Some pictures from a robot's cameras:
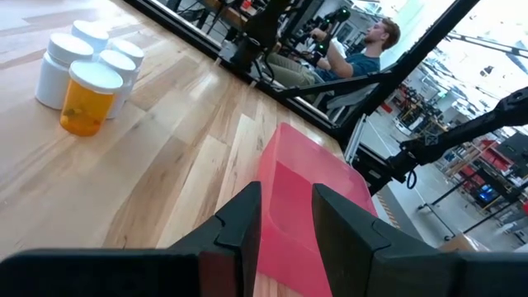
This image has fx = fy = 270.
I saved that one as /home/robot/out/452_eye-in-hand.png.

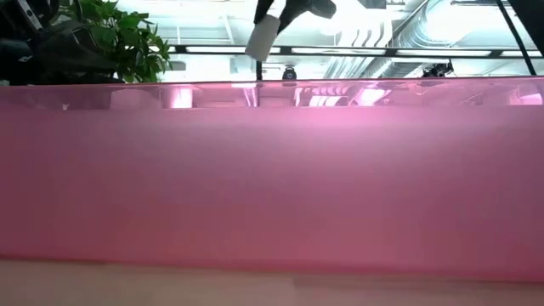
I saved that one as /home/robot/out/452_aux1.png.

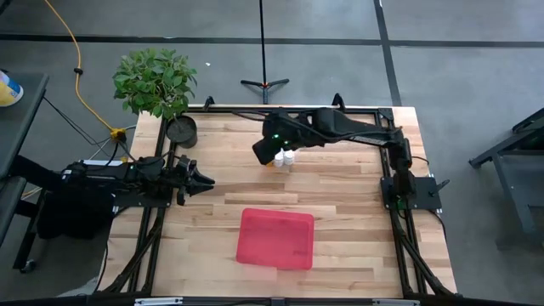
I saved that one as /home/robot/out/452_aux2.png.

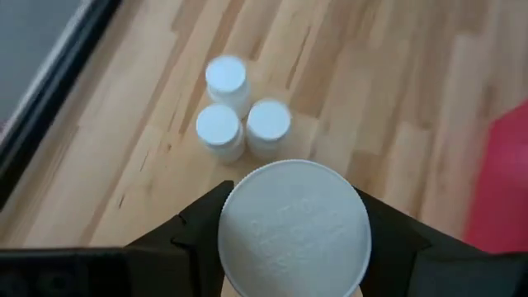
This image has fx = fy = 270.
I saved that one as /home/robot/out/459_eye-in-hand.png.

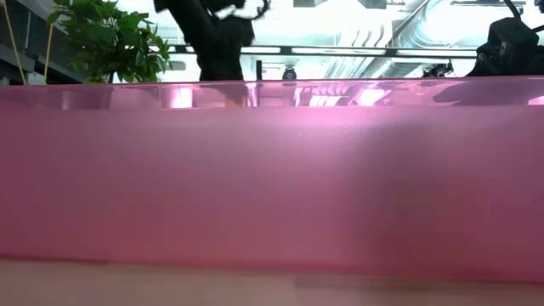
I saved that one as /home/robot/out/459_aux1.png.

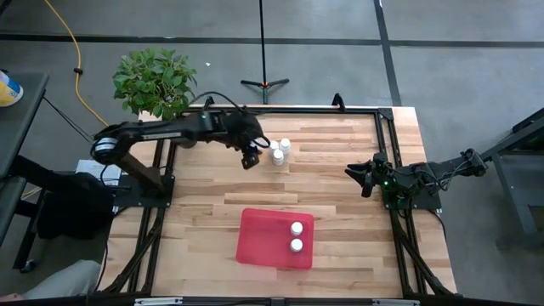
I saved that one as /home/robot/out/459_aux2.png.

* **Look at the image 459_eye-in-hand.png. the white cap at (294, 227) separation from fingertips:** 3 cm
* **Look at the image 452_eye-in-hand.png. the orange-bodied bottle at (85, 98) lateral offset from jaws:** 18 cm to the left
